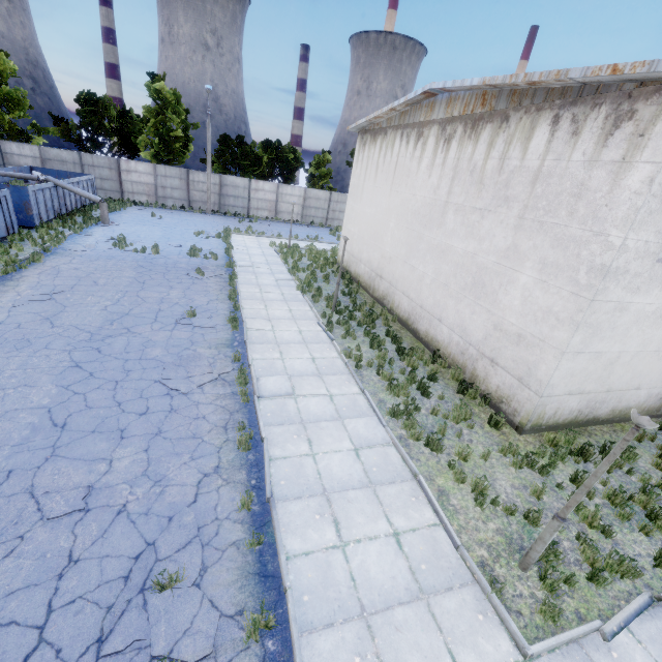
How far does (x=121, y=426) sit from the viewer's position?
711 centimetres

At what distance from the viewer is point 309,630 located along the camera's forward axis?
4.47 meters

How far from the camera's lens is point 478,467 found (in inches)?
303

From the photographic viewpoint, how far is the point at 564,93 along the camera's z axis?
794 cm

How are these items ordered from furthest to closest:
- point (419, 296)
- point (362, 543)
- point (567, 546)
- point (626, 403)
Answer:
point (419, 296) > point (626, 403) > point (567, 546) > point (362, 543)

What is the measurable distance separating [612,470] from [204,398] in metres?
10.2

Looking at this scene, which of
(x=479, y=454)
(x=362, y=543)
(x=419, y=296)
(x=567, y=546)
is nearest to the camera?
(x=362, y=543)

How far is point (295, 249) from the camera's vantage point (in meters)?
23.7

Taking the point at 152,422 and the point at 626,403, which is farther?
the point at 626,403

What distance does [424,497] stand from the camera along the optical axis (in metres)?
6.71

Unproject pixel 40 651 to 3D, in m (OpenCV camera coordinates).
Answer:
(-3.42, 3.77, 3.90)

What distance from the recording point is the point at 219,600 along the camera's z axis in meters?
4.62

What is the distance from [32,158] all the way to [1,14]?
86.6 meters

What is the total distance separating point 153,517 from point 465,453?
6718mm

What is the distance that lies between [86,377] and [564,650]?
10.7 meters

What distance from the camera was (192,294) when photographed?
14180mm

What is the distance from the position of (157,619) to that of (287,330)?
9.03 meters

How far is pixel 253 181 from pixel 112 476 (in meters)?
33.5

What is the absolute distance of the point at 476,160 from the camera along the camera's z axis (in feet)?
34.8

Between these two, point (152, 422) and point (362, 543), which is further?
point (152, 422)

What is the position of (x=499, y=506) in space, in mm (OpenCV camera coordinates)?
(3432, 3580, 6758)

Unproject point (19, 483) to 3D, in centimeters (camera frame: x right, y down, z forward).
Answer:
(-532, 260, 565)

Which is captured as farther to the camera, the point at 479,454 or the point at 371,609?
the point at 479,454
